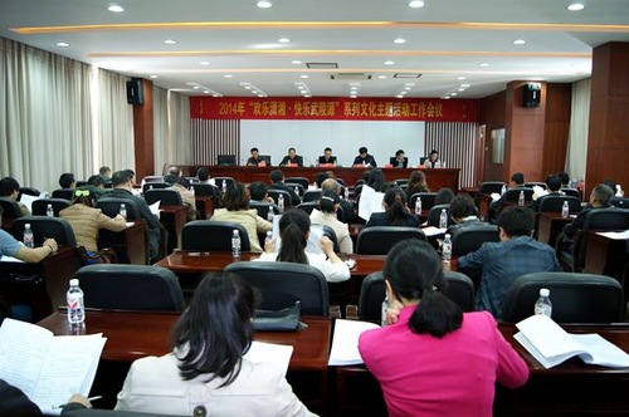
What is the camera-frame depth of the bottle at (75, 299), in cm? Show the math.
Edges: (74, 278), (76, 325)
True size parallel to the image plane ~ 19.5 cm
Size in the image = sqrt((76 - 74)**2 + (325 - 278)**2) = 47 px
Focal length ~ 470 px
Depth = focal length * true size / size in the image = 470 * 19.5 / 47 = 195.0 cm
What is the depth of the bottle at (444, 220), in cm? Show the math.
Edges: (444, 208), (443, 228)
True size parallel to the image plane ~ 19.1 cm
Size in the image = sqrt((444 - 443)**2 + (228 - 208)**2) = 20 px
Depth = focal length * true size / size in the image = 470 * 19.1 / 20 = 448.9 cm
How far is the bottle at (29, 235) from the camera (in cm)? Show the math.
Edges: (27, 223), (28, 247)
True size parallel to the image plane ~ 18.3 cm
Size in the image = sqrt((28 - 27)**2 + (247 - 223)**2) = 24 px
Depth = focal length * true size / size in the image = 470 * 18.3 / 24 = 358.4 cm
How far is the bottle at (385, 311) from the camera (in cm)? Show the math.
Edges: (386, 294), (384, 325)
True size parallel to the image plane ~ 14.7 cm
Size in the image = sqrt((386 - 384)**2 + (325 - 294)**2) = 31 px
Depth = focal length * true size / size in the image = 470 * 14.7 / 31 = 222.9 cm
